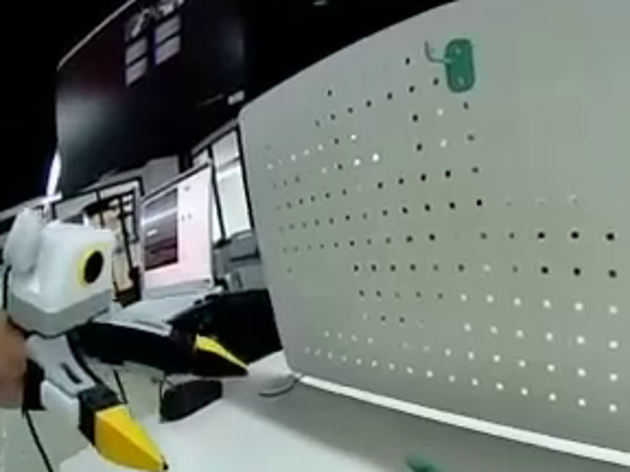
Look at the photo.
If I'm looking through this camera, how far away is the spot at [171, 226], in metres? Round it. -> The depth is 0.98 m.
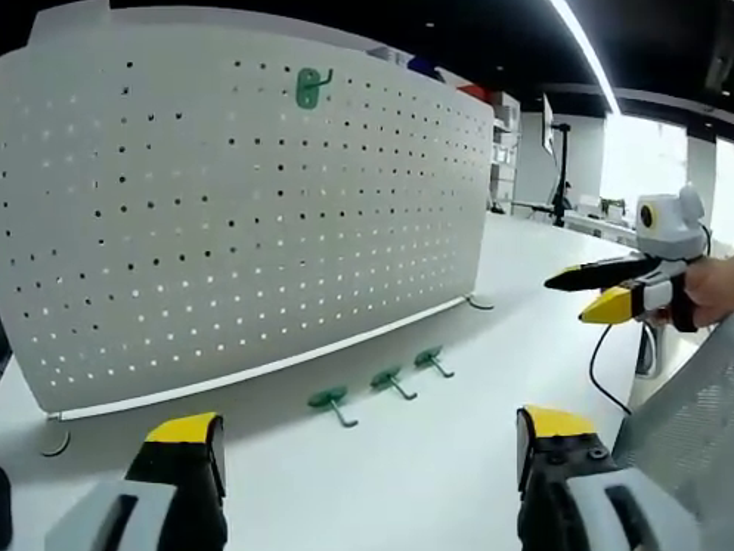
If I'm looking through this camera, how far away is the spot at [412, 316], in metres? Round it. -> The depth is 0.50 m.
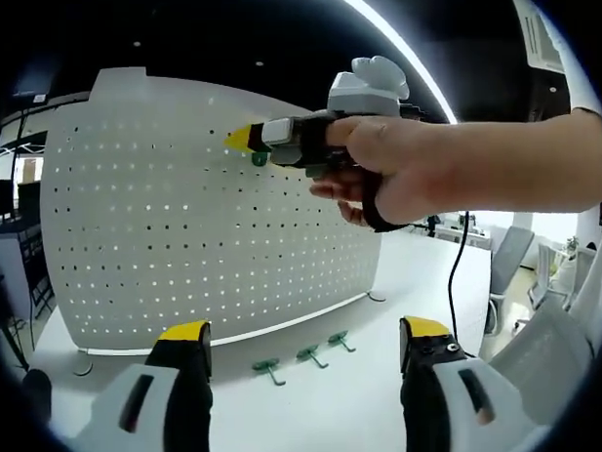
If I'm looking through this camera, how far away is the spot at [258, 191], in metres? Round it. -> The depth is 0.30 m.
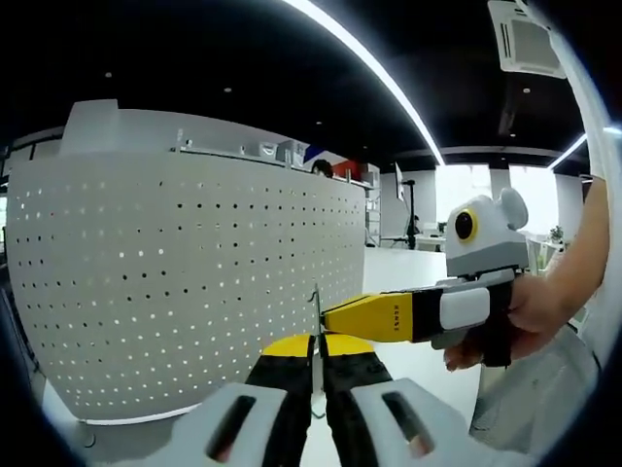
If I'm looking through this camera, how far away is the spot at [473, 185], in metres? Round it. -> The depth is 3.95 m.
